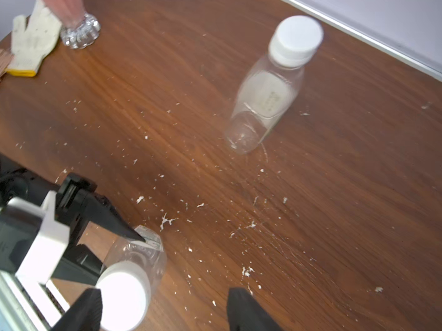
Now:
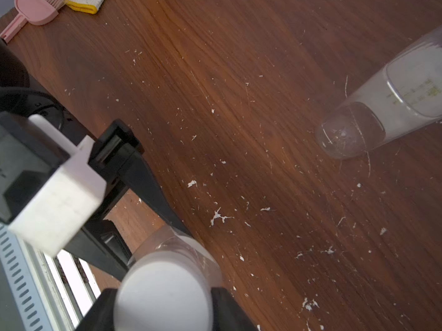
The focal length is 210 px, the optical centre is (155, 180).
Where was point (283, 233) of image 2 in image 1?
[217, 221]
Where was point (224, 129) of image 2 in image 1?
[157, 150]
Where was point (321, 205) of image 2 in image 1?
[239, 191]
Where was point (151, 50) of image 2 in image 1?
[88, 98]
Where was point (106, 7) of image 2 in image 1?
[43, 69]
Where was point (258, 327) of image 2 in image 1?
[213, 302]
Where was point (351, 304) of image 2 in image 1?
[276, 262]
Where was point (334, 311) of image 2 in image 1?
[265, 271]
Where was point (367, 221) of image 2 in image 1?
[273, 195]
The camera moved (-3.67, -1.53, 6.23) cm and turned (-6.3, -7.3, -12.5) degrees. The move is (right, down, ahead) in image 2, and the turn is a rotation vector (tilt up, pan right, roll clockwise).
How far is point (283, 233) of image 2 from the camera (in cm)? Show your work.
Match in image 1: (217, 221)
Lens distortion: small
Without the rotation = (217, 221) rotated by (6.3, 7.3, 12.5) degrees = (237, 214)
Shift in x = 237 - 283 = -46 px
Pixels from centre = 237 - 155 = 82 px
Depth = (focal length · move right - pixels from centre · move ahead) / shift = (210 · (-3.67) - 82 · 6.23) / (-46) = (-770.7 - 510.86) / (-46) = -1281.56 / (-46) = 27.9 cm
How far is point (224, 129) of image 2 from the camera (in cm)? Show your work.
Match in image 1: (157, 150)
Lens distortion: small
Without the rotation = (157, 150) rotated by (6.3, 7.3, 12.5) degrees = (193, 130)
Shift in x = 193 - 224 = -31 px
Pixels from centre = 193 - 155 = 38 px
Depth = (focal length · move right - pixels from centre · move ahead) / shift = (210 · (-3.67) - 38 · 6.23) / (-31) = (-770.7 - 236.74) / (-31) = -1007.44 / (-31) = 32.5 cm
